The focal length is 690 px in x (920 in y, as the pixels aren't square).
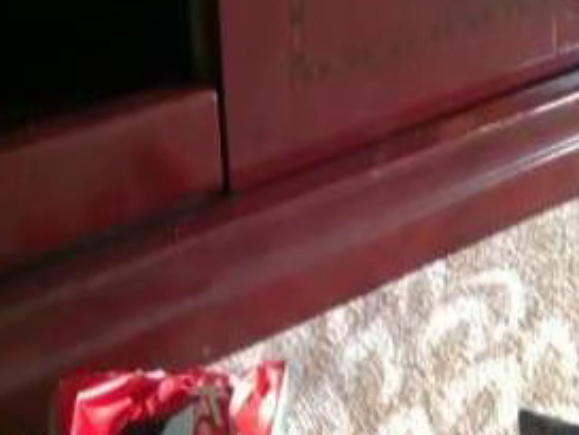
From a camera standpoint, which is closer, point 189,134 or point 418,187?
point 189,134

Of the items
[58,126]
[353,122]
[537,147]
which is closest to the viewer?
[58,126]

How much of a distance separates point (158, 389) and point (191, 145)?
10.1 centimetres

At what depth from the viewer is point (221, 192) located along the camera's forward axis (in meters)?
0.410

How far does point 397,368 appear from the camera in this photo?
0.416m

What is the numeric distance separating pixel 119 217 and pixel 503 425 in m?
0.231

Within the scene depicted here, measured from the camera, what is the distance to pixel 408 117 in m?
0.449

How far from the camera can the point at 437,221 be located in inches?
18.54

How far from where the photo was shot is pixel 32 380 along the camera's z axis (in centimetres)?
37.7

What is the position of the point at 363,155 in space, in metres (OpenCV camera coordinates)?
(0.047, -0.029, 0.434)

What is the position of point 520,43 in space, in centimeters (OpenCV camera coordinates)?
(16.0, -9.0, 46.8)

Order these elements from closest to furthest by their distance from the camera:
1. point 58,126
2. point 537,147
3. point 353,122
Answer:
point 58,126
point 353,122
point 537,147

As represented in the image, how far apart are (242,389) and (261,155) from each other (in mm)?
115

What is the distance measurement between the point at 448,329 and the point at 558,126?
14.9 cm

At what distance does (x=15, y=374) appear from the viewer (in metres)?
0.371

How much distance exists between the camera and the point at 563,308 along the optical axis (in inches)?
17.45

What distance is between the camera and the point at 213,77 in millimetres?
382

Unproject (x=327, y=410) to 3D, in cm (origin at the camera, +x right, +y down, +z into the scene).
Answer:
(2.2, 8.3, 39.7)

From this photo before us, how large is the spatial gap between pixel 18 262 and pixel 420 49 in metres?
0.253

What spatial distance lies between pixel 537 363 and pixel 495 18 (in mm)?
170

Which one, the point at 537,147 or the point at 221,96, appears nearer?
the point at 221,96

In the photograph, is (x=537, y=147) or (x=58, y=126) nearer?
(x=58, y=126)

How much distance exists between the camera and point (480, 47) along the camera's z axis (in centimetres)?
45.3
